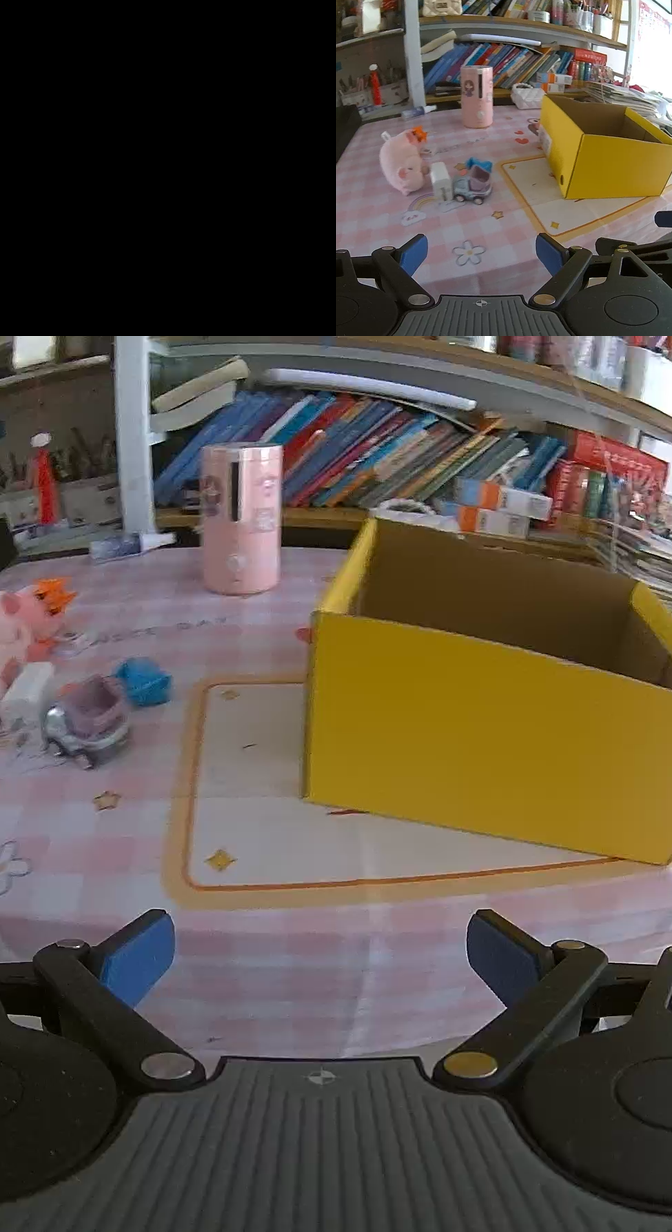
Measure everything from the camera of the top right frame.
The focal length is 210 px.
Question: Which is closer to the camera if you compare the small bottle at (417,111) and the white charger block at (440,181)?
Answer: The white charger block.

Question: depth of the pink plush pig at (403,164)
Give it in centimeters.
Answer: 30.6 cm.

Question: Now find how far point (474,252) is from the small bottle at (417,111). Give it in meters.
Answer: 0.515 m.

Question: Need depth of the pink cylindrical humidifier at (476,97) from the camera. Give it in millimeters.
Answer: 507 mm.

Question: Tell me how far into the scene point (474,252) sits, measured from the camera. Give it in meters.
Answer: 0.245 m.

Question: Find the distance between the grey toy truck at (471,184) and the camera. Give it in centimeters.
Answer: 30.7 cm.

